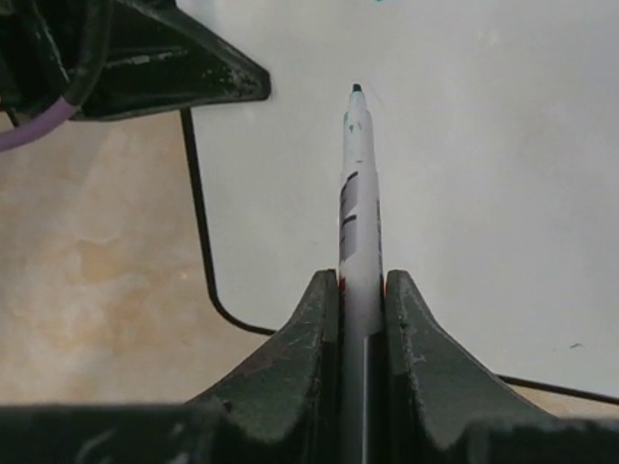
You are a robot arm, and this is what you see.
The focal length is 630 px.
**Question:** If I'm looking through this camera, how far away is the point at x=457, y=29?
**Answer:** It's about 23.0 cm away.

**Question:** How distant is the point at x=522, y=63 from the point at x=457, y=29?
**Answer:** Roughly 2.8 cm.

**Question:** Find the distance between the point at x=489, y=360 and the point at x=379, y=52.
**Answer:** roughly 18.0 cm

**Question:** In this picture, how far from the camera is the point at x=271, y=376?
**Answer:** Roughly 8.4 cm from the viewpoint.

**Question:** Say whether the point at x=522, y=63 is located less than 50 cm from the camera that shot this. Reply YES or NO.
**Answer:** YES

